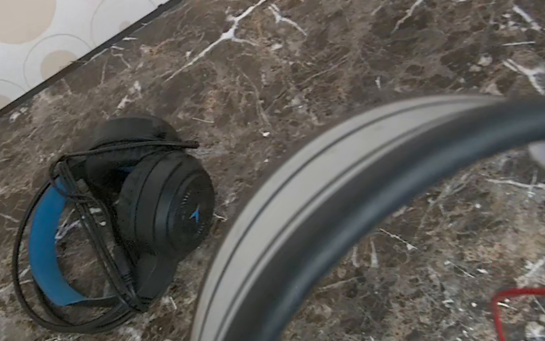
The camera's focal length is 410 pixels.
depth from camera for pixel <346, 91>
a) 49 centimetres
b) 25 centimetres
a) 49 centimetres
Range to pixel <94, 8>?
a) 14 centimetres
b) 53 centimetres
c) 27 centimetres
b) 53 centimetres
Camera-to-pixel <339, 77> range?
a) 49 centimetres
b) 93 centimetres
a) 49 centimetres
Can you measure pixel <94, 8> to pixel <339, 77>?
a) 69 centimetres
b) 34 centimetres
b) 34 centimetres
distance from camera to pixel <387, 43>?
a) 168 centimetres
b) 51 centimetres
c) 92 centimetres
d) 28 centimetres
b) 51 centimetres
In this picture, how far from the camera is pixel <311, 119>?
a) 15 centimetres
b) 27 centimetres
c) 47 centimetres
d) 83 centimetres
c) 47 centimetres
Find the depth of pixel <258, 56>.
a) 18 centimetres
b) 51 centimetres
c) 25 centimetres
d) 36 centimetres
b) 51 centimetres
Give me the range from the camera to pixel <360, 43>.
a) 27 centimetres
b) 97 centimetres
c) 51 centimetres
c) 51 centimetres
